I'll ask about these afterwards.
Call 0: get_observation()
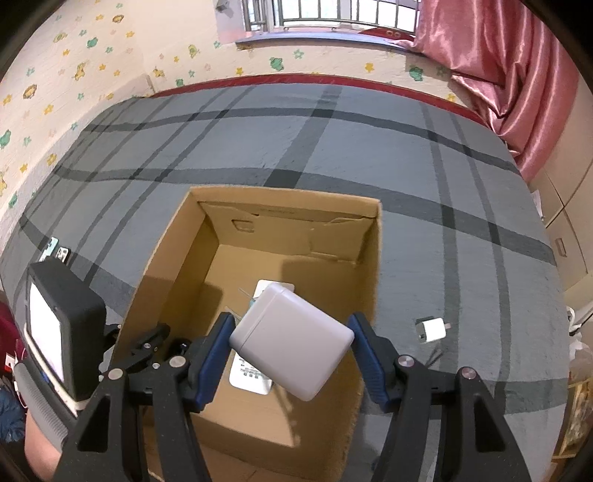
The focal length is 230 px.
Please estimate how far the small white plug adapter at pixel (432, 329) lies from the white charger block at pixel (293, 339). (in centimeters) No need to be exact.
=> approximately 21 centimetres
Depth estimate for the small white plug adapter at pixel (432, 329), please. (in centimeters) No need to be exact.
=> approximately 23 centimetres
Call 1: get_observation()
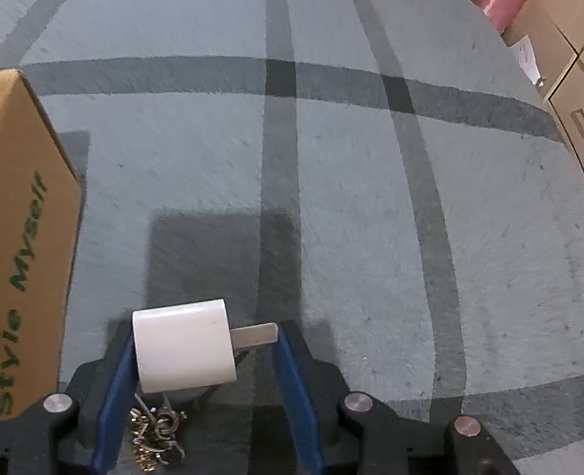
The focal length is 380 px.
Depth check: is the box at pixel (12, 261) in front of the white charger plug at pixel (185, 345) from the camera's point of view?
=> no
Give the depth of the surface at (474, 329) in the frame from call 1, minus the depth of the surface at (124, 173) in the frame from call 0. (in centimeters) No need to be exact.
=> -25 centimetres
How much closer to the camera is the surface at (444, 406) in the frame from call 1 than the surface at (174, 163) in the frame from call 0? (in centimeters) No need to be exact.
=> 26 centimetres
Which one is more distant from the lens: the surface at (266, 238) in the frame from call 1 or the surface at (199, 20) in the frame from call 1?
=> the surface at (199, 20) in the frame from call 1
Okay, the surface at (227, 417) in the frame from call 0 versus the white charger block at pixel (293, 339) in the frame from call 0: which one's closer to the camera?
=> the white charger block at pixel (293, 339) in the frame from call 0
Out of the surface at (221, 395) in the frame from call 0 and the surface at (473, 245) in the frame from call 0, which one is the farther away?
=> the surface at (473, 245) in the frame from call 0
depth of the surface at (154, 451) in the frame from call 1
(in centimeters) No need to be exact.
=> approximately 18 centimetres
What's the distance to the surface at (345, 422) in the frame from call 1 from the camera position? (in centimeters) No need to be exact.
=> approximately 8 centimetres
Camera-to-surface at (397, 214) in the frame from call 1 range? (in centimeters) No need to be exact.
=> approximately 27 centimetres
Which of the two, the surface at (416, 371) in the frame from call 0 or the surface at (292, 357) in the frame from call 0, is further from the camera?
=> the surface at (292, 357) in the frame from call 0
